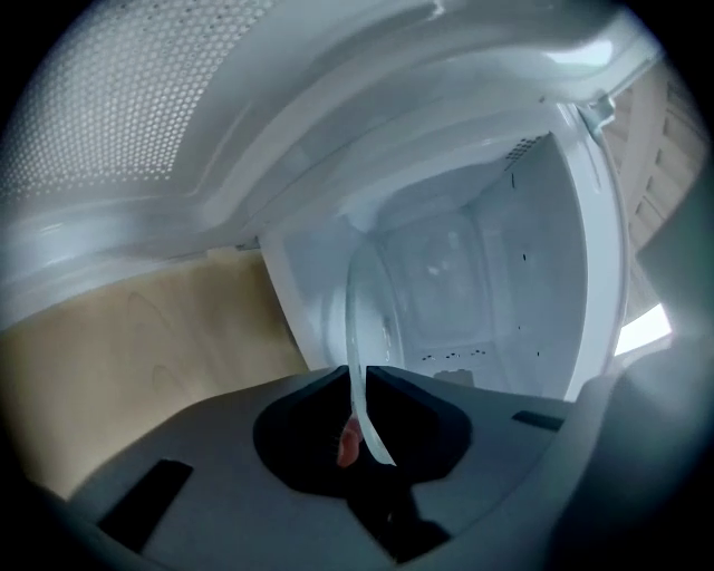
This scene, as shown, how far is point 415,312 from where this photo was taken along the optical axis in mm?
365

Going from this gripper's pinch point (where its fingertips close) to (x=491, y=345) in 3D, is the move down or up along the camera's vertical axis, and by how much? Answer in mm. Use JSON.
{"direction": "down", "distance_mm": 69}

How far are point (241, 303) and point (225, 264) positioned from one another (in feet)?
0.114

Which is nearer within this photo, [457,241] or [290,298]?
[290,298]

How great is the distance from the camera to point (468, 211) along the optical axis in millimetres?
252

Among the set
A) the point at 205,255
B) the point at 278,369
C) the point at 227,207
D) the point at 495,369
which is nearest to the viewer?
the point at 227,207

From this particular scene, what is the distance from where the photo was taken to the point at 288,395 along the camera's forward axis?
0.063 meters

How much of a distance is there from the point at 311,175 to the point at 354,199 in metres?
0.035

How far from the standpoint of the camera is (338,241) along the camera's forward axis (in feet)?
0.593

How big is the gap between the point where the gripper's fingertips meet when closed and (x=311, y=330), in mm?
54

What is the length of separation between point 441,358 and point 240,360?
0.355 meters

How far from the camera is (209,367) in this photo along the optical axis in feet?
0.295

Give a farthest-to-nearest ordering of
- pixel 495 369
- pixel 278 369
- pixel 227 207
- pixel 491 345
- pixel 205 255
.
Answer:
pixel 491 345 → pixel 495 369 → pixel 278 369 → pixel 205 255 → pixel 227 207

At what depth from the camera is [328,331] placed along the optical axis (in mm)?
145

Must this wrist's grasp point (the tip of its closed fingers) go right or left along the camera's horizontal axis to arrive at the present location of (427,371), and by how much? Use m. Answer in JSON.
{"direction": "right", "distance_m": 0.130}

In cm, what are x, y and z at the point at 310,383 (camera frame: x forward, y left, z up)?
(7.5, 2.4, -4.8)

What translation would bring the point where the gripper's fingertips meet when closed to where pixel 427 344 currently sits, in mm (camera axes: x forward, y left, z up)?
(254, -153, -82)

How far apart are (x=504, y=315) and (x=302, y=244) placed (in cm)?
32.7

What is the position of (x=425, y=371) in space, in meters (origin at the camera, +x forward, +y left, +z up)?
(0.303, -0.134, -0.173)

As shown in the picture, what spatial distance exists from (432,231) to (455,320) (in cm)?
19.5

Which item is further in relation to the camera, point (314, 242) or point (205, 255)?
point (314, 242)

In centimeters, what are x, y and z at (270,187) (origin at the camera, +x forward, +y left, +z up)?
(6.5, 4.0, 4.5)

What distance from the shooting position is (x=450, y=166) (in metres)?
0.072

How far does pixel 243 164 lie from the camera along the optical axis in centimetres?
4.7

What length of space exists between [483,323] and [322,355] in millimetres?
338

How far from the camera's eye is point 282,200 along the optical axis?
0.257 feet

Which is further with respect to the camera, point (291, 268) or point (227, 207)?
point (291, 268)
